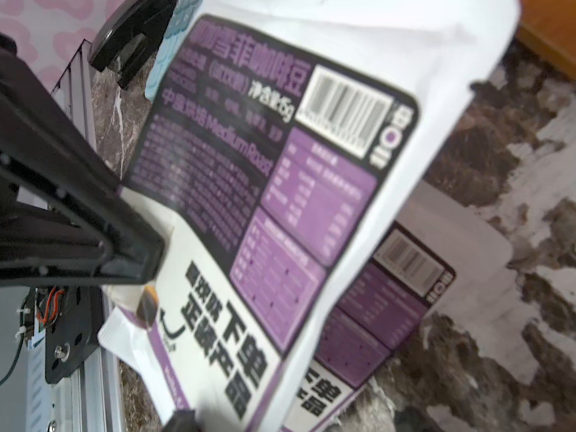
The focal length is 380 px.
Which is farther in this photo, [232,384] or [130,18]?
[130,18]

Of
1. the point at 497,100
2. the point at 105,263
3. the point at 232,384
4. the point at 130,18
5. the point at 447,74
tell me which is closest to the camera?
the point at 447,74

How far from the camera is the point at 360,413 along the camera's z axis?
0.15 metres

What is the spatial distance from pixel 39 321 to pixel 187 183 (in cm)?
31.0

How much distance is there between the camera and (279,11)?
0.10 m

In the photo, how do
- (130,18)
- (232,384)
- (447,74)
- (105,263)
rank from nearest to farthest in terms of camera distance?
(447,74) → (232,384) → (105,263) → (130,18)

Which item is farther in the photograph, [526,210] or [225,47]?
[526,210]

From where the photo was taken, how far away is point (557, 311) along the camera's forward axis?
0.390 ft

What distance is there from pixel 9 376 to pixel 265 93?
41.2 centimetres

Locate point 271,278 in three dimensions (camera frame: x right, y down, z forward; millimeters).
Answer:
(-4, 13, 87)

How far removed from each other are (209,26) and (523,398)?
0.14 metres

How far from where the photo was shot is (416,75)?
0.07 metres

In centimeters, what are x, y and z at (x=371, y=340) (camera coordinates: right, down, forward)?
(3.2, 4.5, 14.8)

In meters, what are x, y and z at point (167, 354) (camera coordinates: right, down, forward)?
(-0.034, 0.037, 0.110)

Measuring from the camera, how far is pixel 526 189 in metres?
0.13

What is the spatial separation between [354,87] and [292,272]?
39mm

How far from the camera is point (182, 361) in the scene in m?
0.10

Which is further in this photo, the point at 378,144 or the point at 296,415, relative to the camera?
the point at 296,415

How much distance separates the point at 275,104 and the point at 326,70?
0.050 ft

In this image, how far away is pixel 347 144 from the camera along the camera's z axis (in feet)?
0.25

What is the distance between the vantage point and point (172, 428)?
0.09 metres

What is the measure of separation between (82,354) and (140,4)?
27.6 centimetres

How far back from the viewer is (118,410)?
0.25 metres
